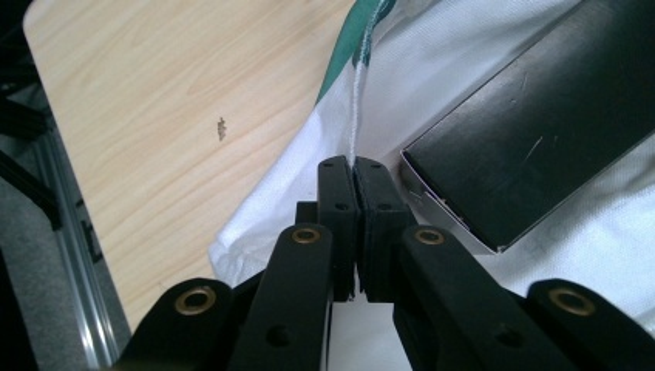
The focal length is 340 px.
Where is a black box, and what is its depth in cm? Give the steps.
Pixel: (543, 130)
Edge pixels: (511, 62), (600, 168)
Apparent span = sqrt((600 - 511)^2 + (168 - 62)^2) = 138 px
Real span ≈ 4.7 cm
Depth = focal length * real span / apparent span = 340 * 4.7 / 138 = 11.6 cm
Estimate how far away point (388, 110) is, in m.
0.159
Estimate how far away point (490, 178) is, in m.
0.116
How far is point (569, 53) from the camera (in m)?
0.118
